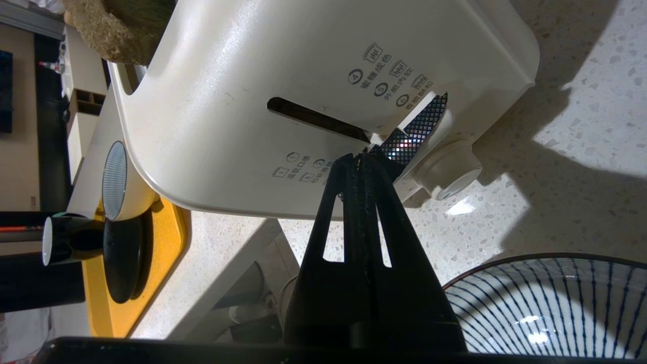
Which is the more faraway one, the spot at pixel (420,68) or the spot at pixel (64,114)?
The spot at pixel (64,114).
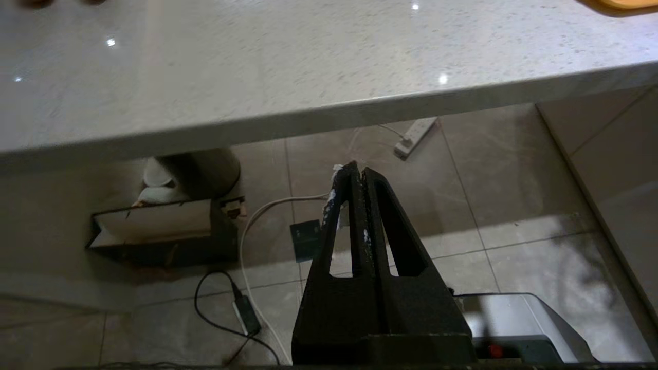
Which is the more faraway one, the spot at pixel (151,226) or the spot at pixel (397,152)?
The spot at pixel (397,152).
